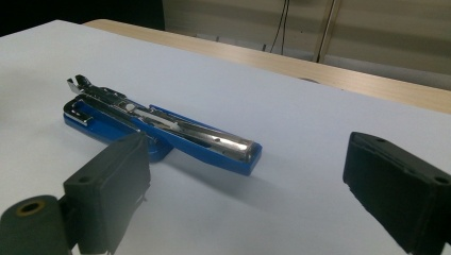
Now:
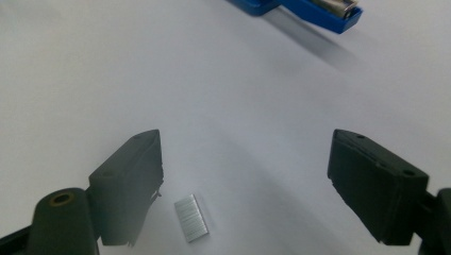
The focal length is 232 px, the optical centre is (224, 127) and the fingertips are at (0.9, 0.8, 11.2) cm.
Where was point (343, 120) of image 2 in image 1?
out of view
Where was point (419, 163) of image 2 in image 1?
out of view
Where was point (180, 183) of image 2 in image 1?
out of view
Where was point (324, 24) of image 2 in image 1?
[230, 168]
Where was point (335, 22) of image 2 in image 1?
[240, 166]
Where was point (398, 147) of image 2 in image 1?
out of view
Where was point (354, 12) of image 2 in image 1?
[255, 151]
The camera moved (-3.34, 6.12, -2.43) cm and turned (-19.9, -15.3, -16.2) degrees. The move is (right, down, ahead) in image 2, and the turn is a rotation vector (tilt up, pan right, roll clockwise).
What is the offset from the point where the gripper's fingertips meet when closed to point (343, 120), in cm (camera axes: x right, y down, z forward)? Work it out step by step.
In image 1: out of view, so can't triangulate
Estimated depth ≈ 17.0 cm
Right of the camera = (x - centre x) · depth / focal length = (343 - 224) · 17.0 / 232 = 8.7 cm
Down from the camera = (y - centre y) · depth / focal length = (120 - 127) · 17.0 / 232 = -0.5 cm
From the fingertips = (right, down, depth) - fingertips = (8.7, -0.5, 17.0) - (0.9, 0.8, 11.2) = (7.8, -1.3, 5.8) cm
Between the fingers? no
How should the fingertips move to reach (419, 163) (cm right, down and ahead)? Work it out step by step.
In image 1: out of view, so can't triangulate
Estimated depth ≈ 15.2 cm
Right of the camera ≈ 13.0 cm
Down from the camera ≈ 2.3 cm
From the fingertips = (right, down, depth) - fingertips = (13.0, 2.3, 15.2) - (0.9, 0.8, 11.2) = (12.1, 1.5, 4.0) cm
Between the fingers? no
